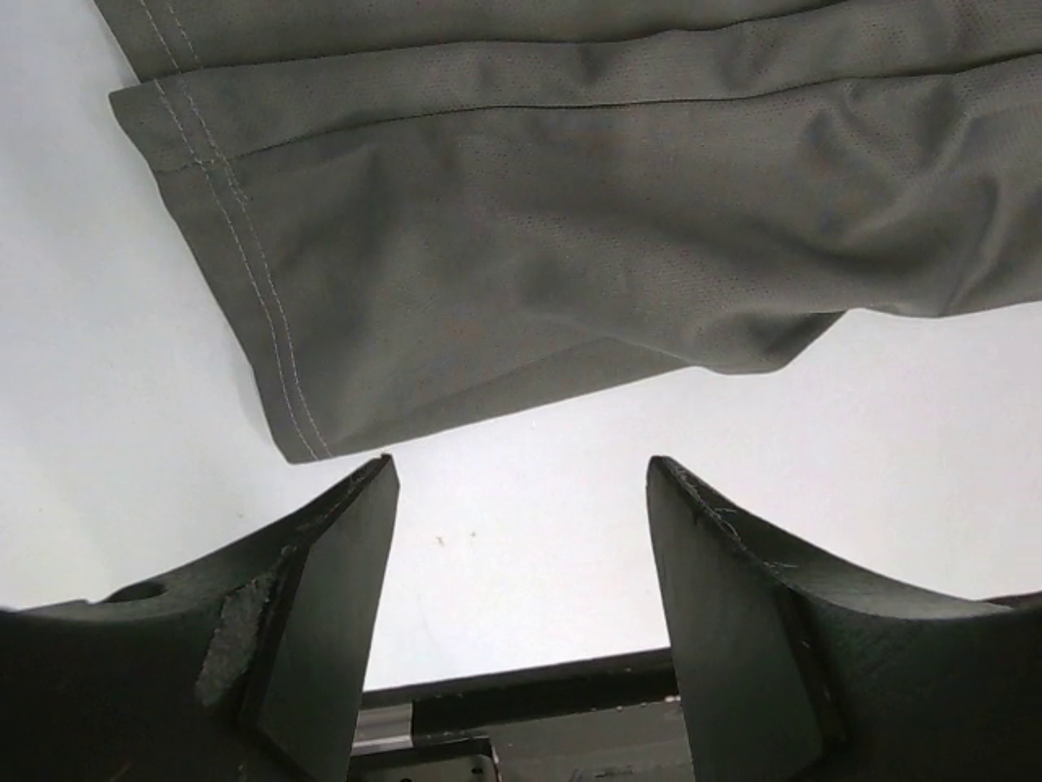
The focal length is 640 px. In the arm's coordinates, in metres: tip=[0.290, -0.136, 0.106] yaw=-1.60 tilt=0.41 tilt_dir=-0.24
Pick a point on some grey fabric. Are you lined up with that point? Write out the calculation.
Grey fabric: pixel (458, 212)
Going straight down, the gripper lands at: (498, 330)
Error right in the image ≈ -0.012 m
Error up in the image ≈ 0.043 m
Image right, in the arm's axes = (cos(yaw), sin(yaw)) = (cos(-1.60), sin(-1.60)) = (-0.029, -1.000)
Image up, in the arm's axes = (-sin(yaw), cos(yaw)) = (1.000, -0.029)
Move = error right × image right + error up × image up = -0.012 × (-0.029, -1.000) + 0.043 × (1.000, -0.029) = (0.043, 0.011) m
Goal = tip + move = (0.290, -0.136) + (0.043, 0.011) = (0.333, -0.125) m
Distance to move = √(0.043² + 0.011²) = 0.044 m
Lined up (within 0.02 m)? 0.044 ≥ 0.02, so no
